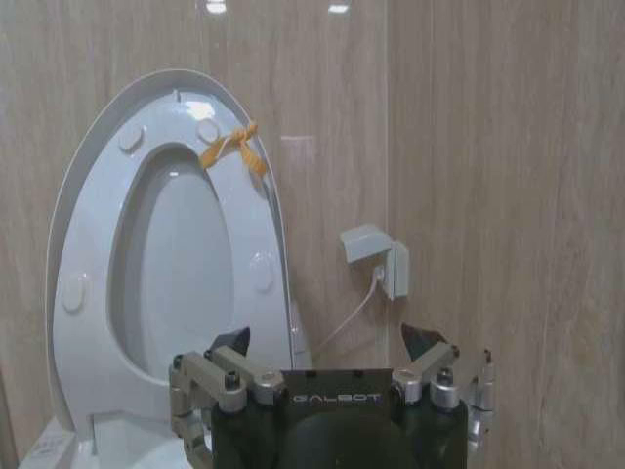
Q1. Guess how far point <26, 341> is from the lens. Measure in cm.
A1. It's about 77.4 centimetres away.

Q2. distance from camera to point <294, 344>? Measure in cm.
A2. 51.4 centimetres from the camera.

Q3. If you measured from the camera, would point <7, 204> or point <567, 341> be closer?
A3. Point <567, 341> is in front.

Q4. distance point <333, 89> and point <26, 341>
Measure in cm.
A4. About 91.0 centimetres apart.

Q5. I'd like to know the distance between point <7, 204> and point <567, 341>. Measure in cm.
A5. I'd say 110.5 centimetres.

